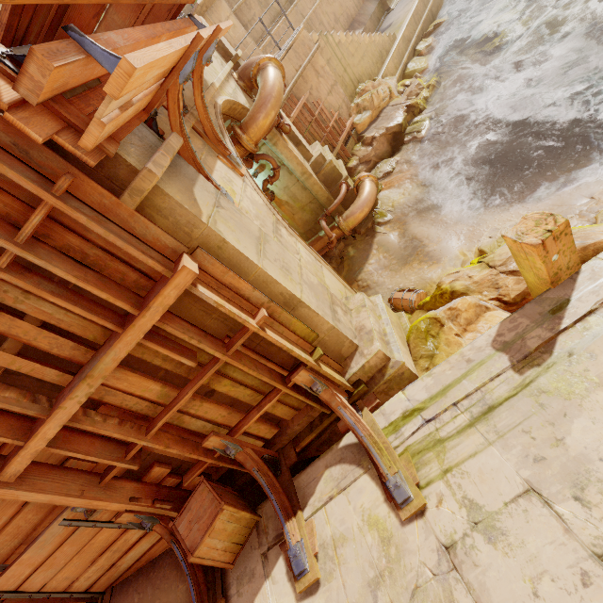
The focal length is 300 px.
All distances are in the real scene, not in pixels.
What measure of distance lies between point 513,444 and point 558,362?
97 cm

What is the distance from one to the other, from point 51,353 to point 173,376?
107 centimetres

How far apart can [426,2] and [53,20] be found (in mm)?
19604

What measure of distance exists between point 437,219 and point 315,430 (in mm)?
6637

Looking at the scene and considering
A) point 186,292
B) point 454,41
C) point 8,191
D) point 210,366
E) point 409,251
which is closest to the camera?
point 8,191

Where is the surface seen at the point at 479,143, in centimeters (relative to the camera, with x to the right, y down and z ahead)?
(534, -474, 906)

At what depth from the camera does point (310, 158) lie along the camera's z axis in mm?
8812

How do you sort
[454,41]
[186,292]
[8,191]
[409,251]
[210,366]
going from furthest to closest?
[454,41] → [409,251] → [210,366] → [186,292] → [8,191]

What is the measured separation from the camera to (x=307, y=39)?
32.4ft

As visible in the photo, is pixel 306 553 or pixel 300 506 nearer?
pixel 306 553

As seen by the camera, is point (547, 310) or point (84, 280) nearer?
point (84, 280)

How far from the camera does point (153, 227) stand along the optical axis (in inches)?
92.4

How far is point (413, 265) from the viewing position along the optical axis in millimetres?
7469

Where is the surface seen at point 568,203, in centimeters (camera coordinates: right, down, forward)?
(527, -194, 595)

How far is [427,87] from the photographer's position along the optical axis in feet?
39.7

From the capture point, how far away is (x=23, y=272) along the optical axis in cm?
211

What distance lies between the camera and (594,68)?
8047mm

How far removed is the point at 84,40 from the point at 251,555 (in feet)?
15.8

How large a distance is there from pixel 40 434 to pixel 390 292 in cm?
672

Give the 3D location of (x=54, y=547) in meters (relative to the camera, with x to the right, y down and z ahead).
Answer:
(-2.74, 2.73, 3.34)

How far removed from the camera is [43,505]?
335cm

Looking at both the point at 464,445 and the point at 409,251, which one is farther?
the point at 409,251

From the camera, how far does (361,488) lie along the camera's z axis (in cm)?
327
